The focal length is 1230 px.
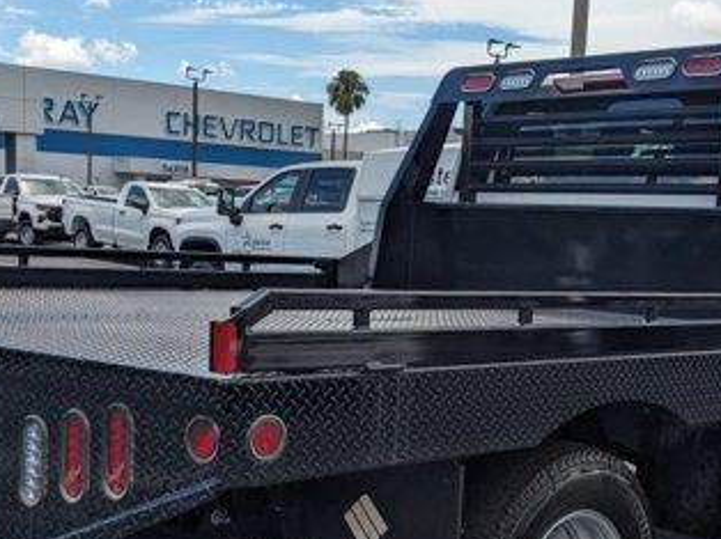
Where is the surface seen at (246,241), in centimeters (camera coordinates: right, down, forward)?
(-156, -37, 1699)

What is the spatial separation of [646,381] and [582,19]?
28.5 feet

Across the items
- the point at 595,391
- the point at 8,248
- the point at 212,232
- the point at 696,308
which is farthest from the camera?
the point at 212,232

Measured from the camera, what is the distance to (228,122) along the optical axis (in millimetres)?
62141

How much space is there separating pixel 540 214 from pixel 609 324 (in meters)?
2.11

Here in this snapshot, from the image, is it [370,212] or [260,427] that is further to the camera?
[370,212]

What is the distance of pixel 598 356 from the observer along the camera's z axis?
341cm

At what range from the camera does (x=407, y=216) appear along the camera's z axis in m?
5.95

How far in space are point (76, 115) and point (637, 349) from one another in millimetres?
53758

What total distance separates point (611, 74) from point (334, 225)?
10463 mm

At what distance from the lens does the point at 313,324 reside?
9.53ft

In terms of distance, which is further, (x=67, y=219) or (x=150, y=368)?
(x=67, y=219)

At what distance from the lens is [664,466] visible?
412 centimetres

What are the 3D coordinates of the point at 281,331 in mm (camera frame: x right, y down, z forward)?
(-173, 136, 2687)

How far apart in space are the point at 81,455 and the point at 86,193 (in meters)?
31.2

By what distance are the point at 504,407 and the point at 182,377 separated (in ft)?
2.99

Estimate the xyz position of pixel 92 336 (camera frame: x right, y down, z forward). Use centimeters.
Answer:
(-76, 19, 352)

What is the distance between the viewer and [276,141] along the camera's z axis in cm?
6482

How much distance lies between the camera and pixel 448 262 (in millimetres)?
5925

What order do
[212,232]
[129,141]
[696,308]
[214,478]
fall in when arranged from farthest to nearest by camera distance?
[129,141] > [212,232] > [696,308] > [214,478]

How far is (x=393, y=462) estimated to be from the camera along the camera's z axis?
2.86 metres

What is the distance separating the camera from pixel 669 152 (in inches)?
203

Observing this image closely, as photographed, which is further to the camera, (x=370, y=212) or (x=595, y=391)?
(x=370, y=212)
